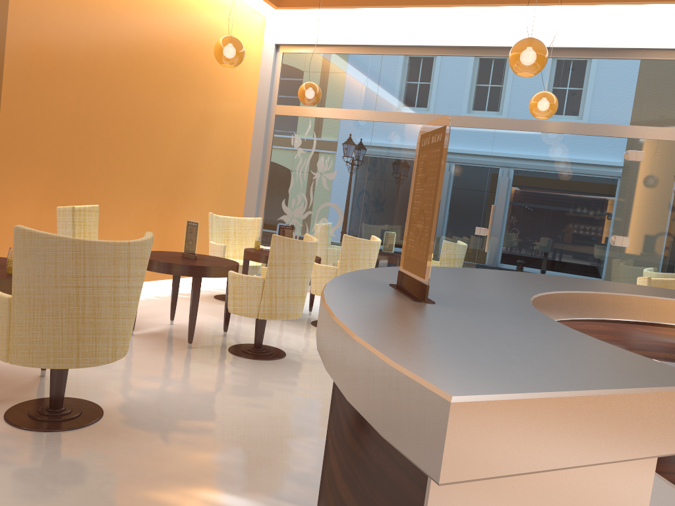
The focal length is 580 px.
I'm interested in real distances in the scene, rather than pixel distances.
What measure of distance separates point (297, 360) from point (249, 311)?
2.00ft

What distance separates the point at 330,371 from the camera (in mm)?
969

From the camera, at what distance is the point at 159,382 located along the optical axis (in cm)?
381

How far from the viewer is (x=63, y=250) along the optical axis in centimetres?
267

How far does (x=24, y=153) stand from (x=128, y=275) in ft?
10.2

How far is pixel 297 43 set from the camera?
8328 mm

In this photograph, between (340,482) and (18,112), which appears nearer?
(340,482)

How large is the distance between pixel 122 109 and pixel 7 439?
432 cm

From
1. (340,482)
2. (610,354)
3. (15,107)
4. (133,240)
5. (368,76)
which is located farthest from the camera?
(368,76)

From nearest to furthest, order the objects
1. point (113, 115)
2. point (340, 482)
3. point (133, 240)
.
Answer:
point (340, 482), point (133, 240), point (113, 115)

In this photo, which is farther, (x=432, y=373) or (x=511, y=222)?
(x=511, y=222)

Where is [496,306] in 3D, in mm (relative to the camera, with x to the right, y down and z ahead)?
(373, 125, 1377)

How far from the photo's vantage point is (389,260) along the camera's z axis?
796 centimetres

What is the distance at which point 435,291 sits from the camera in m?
1.50

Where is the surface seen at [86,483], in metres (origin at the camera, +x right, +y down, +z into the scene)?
(-1.05, 0.97, 2.45)

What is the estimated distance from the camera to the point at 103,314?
2847 millimetres

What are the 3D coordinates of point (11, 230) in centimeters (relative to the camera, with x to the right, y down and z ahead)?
(-294, -20, 526)

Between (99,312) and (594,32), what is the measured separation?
6.43 m

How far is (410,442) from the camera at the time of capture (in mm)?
682

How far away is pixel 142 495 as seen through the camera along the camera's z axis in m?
2.41

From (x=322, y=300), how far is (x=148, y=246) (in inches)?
83.4

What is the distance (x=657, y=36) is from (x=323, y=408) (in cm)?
578

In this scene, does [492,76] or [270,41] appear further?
[270,41]
